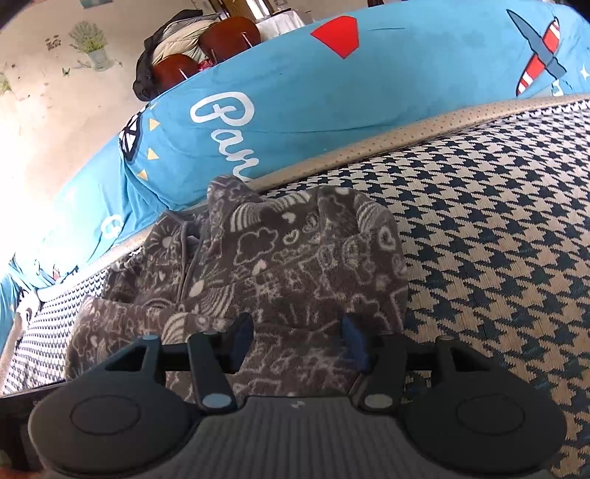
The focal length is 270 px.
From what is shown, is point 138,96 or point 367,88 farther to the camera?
point 138,96

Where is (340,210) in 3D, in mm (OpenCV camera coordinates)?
(33, -34, 206)

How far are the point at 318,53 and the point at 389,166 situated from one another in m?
0.165

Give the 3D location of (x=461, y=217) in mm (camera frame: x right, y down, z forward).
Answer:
(129, -30, 186)

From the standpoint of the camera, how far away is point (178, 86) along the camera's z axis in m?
0.317

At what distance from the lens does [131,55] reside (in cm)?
125.5

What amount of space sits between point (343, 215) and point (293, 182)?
132 millimetres

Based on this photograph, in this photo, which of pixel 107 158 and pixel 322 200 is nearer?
pixel 322 200

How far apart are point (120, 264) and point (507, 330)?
1.351ft

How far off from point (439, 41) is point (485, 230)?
256 mm

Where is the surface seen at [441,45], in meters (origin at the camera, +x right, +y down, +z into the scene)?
(0.180, -0.261, 0.230)

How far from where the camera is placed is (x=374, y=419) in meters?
0.050

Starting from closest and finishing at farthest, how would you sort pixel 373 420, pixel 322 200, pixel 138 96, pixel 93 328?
pixel 373 420
pixel 322 200
pixel 93 328
pixel 138 96

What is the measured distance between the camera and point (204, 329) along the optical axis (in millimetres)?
191

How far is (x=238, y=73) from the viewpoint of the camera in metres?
0.287

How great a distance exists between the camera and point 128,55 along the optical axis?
1.224m

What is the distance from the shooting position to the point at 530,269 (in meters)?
0.135

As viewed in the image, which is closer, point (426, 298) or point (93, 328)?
point (426, 298)

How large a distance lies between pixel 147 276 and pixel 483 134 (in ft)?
1.387

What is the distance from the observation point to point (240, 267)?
24.1 cm

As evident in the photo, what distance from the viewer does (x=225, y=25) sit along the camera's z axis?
42.17 inches

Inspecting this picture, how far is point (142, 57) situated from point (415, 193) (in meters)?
1.802

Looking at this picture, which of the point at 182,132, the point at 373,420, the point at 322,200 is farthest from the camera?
the point at 182,132
